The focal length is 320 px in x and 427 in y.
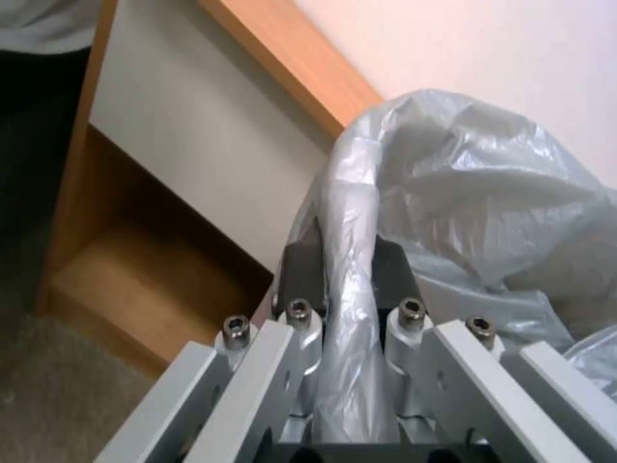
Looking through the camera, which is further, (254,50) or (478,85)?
(478,85)

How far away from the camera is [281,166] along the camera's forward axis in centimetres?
31.5

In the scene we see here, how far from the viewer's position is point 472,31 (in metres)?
0.543

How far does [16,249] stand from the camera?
468mm

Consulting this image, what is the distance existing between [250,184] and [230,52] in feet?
0.317

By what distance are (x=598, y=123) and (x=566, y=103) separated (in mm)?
72

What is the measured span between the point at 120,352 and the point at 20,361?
0.114 m

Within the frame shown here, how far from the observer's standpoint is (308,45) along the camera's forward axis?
0.393 m

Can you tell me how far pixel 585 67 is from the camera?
0.549 m

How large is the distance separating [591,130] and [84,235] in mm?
883

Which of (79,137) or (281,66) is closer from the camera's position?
(281,66)

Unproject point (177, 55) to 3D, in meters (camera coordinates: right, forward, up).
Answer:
(-0.118, 0.281, 0.118)

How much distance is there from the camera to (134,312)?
18.43 inches

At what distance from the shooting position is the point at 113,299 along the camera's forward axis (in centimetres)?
45.9

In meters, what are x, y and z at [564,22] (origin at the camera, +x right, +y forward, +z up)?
(0.434, 0.526, 0.263)

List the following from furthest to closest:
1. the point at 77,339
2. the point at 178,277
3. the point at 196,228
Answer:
the point at 196,228
the point at 178,277
the point at 77,339

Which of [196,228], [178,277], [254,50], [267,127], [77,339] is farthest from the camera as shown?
[196,228]

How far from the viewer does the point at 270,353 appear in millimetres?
78

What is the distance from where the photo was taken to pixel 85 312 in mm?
439

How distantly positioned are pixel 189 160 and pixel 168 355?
0.841ft

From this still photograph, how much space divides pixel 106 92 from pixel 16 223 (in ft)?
1.084

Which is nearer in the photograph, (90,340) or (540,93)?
(90,340)

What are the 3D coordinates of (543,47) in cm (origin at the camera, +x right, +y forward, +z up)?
(41.1, 54.2, 23.9)
